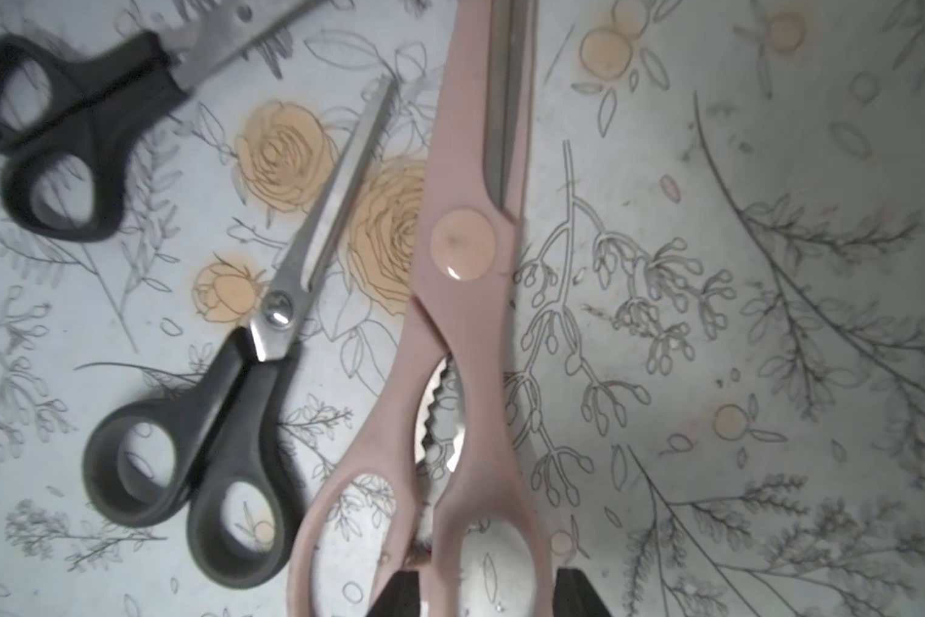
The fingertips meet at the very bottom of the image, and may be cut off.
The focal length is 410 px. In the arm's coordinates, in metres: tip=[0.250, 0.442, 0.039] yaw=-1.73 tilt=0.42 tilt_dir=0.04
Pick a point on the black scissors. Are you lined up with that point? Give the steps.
Black scissors: pixel (111, 92)
Where the gripper would land: (495, 543)
Gap right in the image ≈ -0.104 m
Gap up in the image ≈ 0.116 m
Image right, in the arm's axes = (cos(yaw), sin(yaw)) = (cos(-1.73), sin(-1.73)) = (-0.159, -0.987)
Image up, in the arm's axes = (-sin(yaw), cos(yaw)) = (0.987, -0.159)
Move = gap right · image right + gap up · image up = -0.104 · (-0.159, -0.987) + 0.116 · (0.987, -0.159) = (0.131, 0.084) m
New position = tip + move = (0.250, 0.442) + (0.131, 0.084) = (0.381, 0.526) m
Distance to move = √(0.131² + 0.084²) = 0.156 m
Lined up (within 0.02 m)? 0.156 ≥ 0.02, so no
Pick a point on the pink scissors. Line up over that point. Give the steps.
Pink scissors: pixel (473, 189)
Where the gripper would land: (495, 543)
Gap right in the image ≈ -0.005 m
Gap up in the image ≈ 0.089 m
Image right, in the arm's axes = (cos(yaw), sin(yaw)) = (cos(-1.73), sin(-1.73)) = (-0.159, -0.987)
Image up, in the arm's axes = (-sin(yaw), cos(yaw)) = (0.987, -0.159)
Move = gap right · image right + gap up · image up = -0.005 · (-0.159, -0.987) + 0.089 · (0.987, -0.159) = (0.089, -0.009) m
New position = tip + move = (0.250, 0.442) + (0.089, -0.009) = (0.339, 0.433) m
Distance to move = √(0.089² + (-0.009)²) = 0.089 m
Already lined up (within 0.02 m)? 0.089 ≥ 0.02, so no
